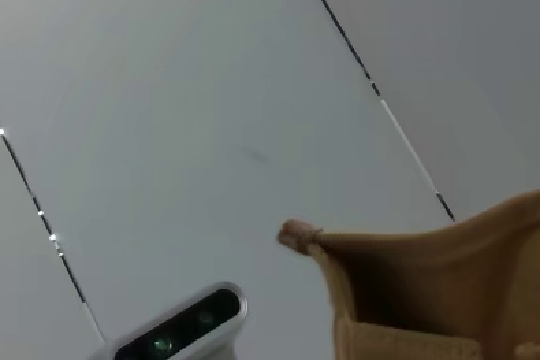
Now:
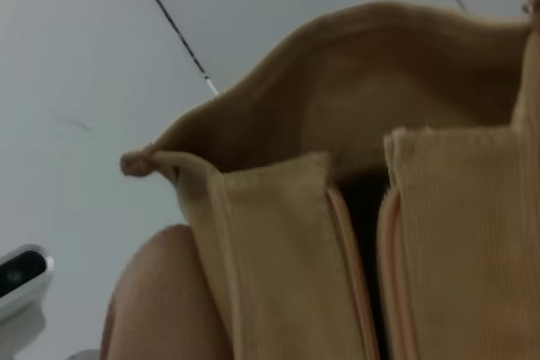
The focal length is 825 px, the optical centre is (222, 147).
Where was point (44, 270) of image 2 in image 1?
[237, 312]
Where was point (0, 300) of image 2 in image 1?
[191, 346]
